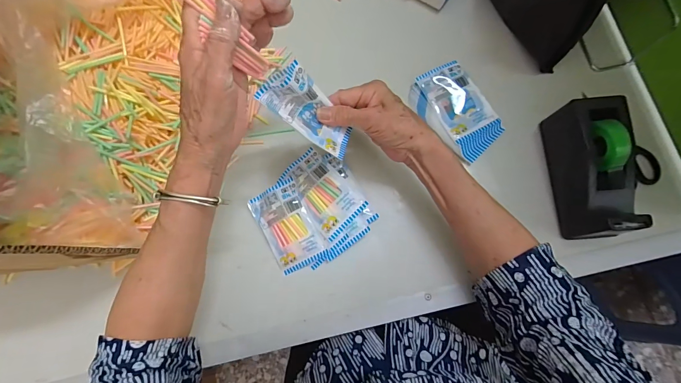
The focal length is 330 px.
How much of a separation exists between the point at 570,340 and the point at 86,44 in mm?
614

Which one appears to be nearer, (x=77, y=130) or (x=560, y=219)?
(x=77, y=130)

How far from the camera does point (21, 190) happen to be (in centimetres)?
32.5

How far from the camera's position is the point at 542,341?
285 mm

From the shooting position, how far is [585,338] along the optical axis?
26.9cm

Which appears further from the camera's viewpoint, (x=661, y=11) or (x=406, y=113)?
(x=661, y=11)

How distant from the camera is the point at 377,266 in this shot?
1.328 feet

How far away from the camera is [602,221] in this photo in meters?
0.345

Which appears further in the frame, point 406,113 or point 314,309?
point 314,309

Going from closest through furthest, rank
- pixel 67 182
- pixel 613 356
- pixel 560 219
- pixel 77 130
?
pixel 613 356, pixel 77 130, pixel 67 182, pixel 560 219

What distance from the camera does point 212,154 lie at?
0.911 feet

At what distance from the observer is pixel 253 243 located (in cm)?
41.3

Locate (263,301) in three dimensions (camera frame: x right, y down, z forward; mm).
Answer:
(-94, 134, 404)

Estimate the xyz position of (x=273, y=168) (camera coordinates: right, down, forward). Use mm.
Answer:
(-87, -29, 429)

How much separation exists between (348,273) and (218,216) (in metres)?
0.176

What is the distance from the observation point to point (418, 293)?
1.298ft

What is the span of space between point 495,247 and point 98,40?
0.531 m

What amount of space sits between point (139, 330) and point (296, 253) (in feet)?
0.568

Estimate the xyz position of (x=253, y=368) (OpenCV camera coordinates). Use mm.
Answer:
(-257, 523, 978)

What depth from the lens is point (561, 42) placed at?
1.300 ft

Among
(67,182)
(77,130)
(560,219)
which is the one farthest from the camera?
(560,219)

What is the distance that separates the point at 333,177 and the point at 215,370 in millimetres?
878

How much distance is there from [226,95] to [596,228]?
391mm
